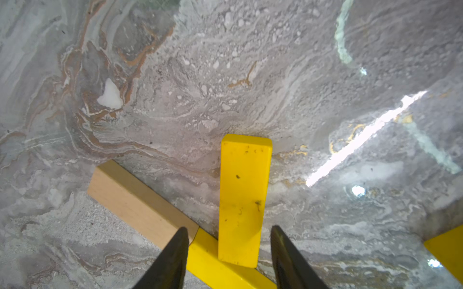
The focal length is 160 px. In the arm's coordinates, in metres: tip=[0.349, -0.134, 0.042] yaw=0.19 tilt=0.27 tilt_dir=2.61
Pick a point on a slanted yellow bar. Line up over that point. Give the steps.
Slanted yellow bar: pixel (244, 195)
Going straight down, the gripper lands at: (234, 216)
Offset right in the picture ≈ 0.006 m
Offset up in the picture ≈ 0.016 m
Picture right, in the arm's axes = (cos(yaw), sin(yaw)) = (cos(0.19), sin(0.19)) = (0.982, 0.189)
Picture up, in the arm's axes = (-sin(yaw), cos(yaw)) = (-0.189, 0.982)
Move = offset right × picture right + offset up × picture up = 0.006 × (0.982, 0.189) + 0.016 × (-0.189, 0.982) = (0.003, 0.017) m
New position = tip + move = (0.349, -0.134) + (0.003, 0.017) = (0.352, -0.117) m
Length of the move = √(0.003² + 0.017²) = 0.017 m
Lined up before moving (within 0.02 m)? 0.017 < 0.02, so yes
